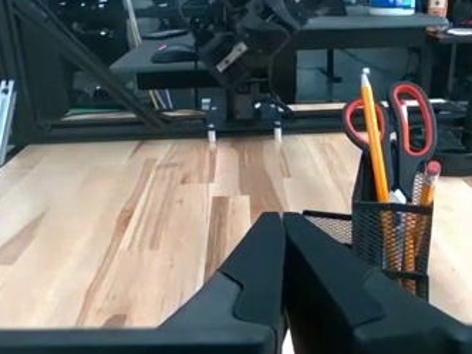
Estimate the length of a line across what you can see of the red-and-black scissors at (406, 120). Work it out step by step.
Real span ≈ 7.9 cm
Edge pixels: (400, 82), (416, 175)
Span in pixels = √((416 - 400)² + (175 - 82)²) = 94 px
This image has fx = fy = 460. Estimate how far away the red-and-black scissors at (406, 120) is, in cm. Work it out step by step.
Distance from the camera = focal length · real span / span in pixels = 460 · 7.9 / 94 = 38.7 cm
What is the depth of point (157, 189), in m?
0.565
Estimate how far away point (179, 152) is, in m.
0.685
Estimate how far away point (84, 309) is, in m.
0.358
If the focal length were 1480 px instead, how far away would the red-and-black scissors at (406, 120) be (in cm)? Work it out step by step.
Distance from the camera = focal length · real span / span in pixels = 1480 · 7.9 / 94 = 124.4 cm
